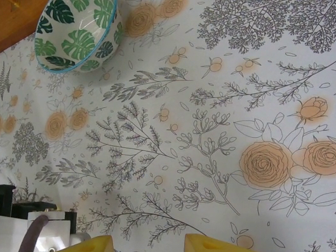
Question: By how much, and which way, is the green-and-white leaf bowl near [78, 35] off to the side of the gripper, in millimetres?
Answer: left by 89 millimetres

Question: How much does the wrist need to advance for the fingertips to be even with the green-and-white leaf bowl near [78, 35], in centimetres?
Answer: 29.1 centimetres

